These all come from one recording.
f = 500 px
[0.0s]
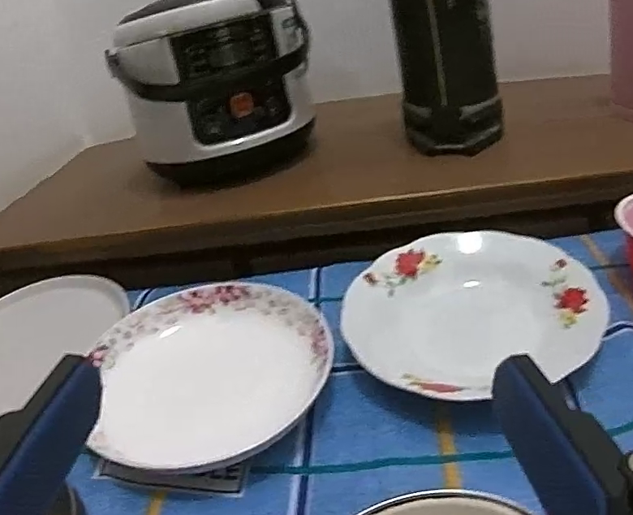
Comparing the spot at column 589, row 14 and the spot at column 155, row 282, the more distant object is the spot at column 589, row 14.
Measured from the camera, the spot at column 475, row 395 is 24.8 cm away.
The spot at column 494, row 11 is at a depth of 69.1 cm.
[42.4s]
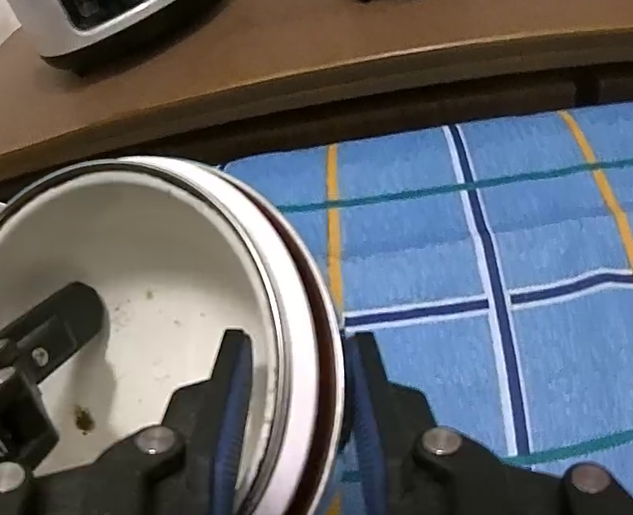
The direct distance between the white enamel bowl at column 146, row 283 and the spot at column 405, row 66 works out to 22.8 cm.
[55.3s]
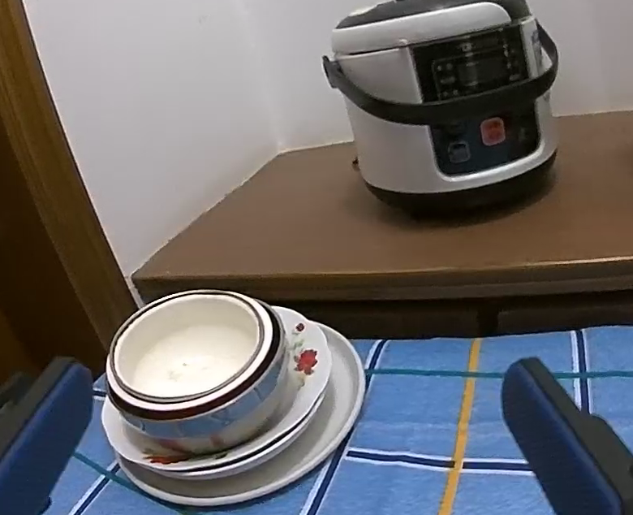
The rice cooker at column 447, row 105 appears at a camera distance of 38.7 cm.
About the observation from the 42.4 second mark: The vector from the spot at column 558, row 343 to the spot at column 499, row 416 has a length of 4.4 cm.
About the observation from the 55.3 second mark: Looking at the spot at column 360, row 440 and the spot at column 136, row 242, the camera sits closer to the spot at column 360, row 440.
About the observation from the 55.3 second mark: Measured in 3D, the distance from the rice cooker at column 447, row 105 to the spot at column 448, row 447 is 26.3 cm.
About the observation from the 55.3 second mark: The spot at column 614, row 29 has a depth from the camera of 55.8 cm.
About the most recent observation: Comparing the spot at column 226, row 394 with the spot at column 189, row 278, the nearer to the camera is the spot at column 226, row 394.
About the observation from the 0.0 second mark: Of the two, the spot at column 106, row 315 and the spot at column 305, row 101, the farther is the spot at column 305, row 101.
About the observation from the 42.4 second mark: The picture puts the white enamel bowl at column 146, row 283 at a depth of 15.4 cm.
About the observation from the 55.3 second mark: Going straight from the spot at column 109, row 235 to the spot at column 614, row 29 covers 71.4 cm.
